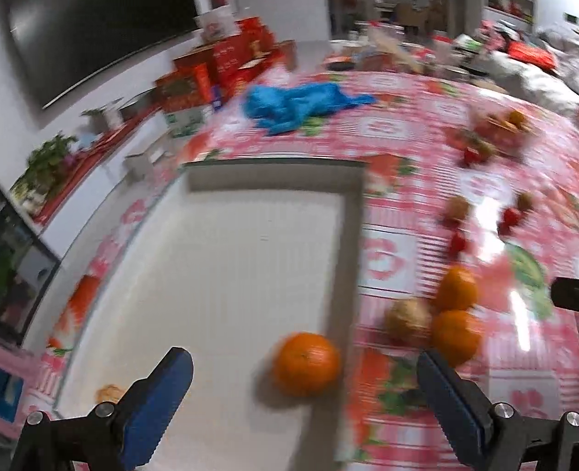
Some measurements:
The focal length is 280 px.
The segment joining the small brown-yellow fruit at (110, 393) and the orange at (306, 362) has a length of 5.8 in.
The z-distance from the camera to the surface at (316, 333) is 7.3 in.
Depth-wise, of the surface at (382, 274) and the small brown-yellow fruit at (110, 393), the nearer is the small brown-yellow fruit at (110, 393).
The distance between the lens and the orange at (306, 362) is 5.6 in.
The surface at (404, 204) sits 10.4 in from the camera.
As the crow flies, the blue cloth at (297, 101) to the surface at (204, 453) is 17.7 in.
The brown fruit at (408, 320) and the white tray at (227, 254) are 6.3 in apart.
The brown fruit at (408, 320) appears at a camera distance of 6.3 in.
